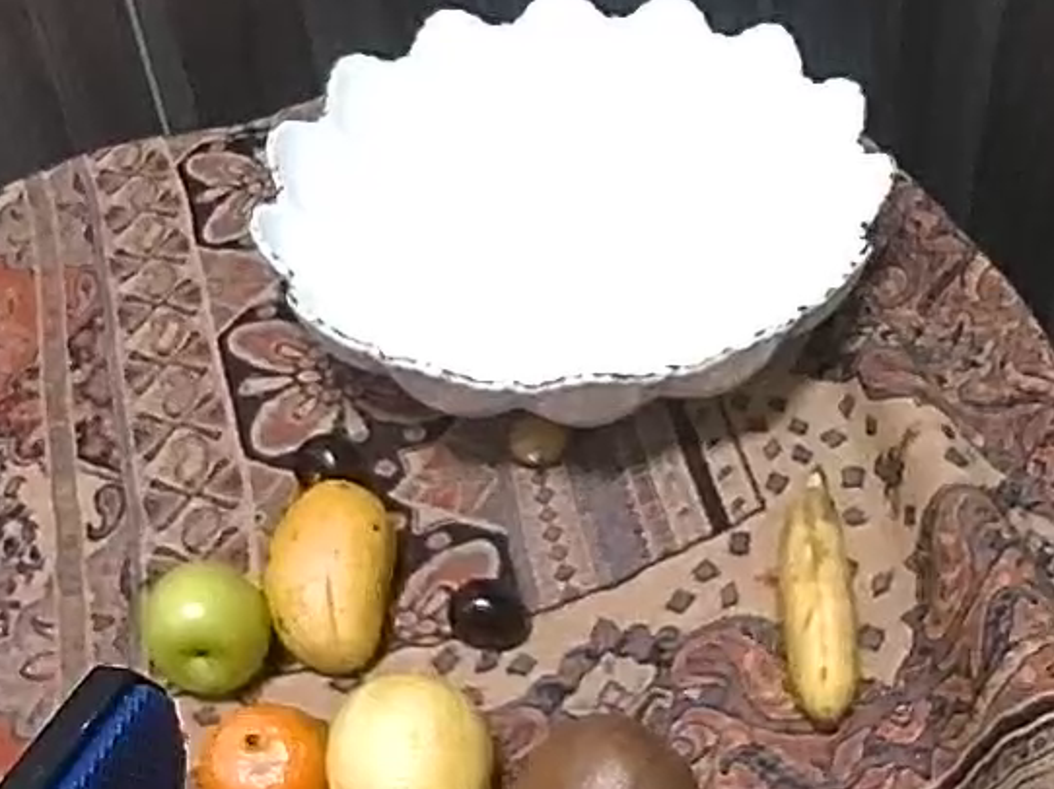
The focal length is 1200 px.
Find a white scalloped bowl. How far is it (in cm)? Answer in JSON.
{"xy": [576, 218], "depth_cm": 58.8}
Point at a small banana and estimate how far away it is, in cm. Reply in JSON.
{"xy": [813, 568], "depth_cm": 41.7}
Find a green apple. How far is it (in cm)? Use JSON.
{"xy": [197, 613], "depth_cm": 39.0}
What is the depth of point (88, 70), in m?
0.688
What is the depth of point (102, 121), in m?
0.714
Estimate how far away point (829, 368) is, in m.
0.520
